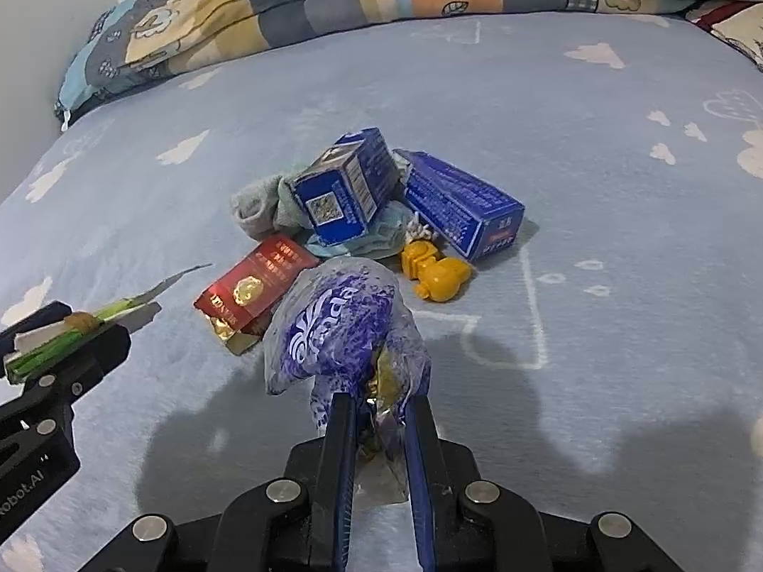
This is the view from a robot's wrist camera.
Input: What's nearer the camera in this picture, the purple bag or the blue boxes?
Output: The purple bag.
Input: What distance is the bed sheet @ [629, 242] from the camera at?
Output: 27.1 cm.
Input: What length does the blue boxes have?
Output: 8.5 cm.
